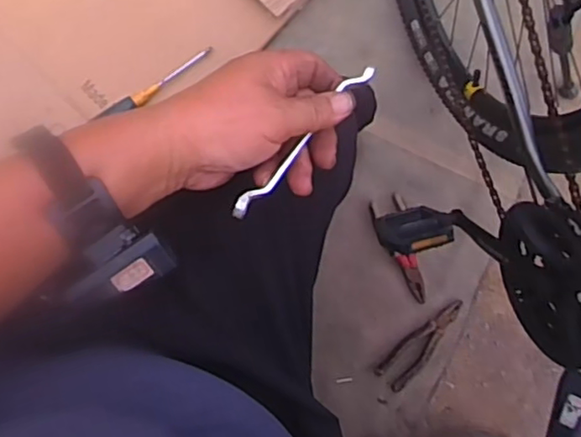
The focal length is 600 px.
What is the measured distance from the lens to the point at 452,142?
0.912 metres

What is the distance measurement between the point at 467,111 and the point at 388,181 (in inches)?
6.96

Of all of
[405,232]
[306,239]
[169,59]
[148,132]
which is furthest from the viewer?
[169,59]

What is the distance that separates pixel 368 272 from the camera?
91.9 cm

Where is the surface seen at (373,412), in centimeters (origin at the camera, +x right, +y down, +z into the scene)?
(12.3, 28.9, 90.1)

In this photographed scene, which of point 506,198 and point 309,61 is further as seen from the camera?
point 506,198

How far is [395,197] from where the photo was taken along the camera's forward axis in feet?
2.982

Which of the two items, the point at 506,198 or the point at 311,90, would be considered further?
the point at 506,198

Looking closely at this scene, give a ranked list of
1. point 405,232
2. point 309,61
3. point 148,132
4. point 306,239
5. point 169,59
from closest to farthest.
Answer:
1. point 148,132
2. point 309,61
3. point 306,239
4. point 405,232
5. point 169,59

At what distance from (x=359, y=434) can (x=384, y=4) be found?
652 mm

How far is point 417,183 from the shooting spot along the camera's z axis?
0.925 metres

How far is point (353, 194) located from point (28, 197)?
0.633 meters

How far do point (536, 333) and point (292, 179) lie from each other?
428mm

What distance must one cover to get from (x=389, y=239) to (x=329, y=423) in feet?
1.030

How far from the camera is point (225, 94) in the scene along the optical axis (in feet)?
1.217

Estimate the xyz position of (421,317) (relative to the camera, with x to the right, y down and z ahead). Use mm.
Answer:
(196, 148, 905)

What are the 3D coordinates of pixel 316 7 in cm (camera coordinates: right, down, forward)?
(4.1, -32.8, 93.8)

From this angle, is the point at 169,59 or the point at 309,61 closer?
the point at 309,61

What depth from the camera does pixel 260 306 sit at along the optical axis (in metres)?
0.461

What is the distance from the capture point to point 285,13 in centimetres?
89.0

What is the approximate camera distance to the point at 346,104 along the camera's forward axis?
40.1 cm

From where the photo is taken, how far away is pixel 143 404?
0.330m

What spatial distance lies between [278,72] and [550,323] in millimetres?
462
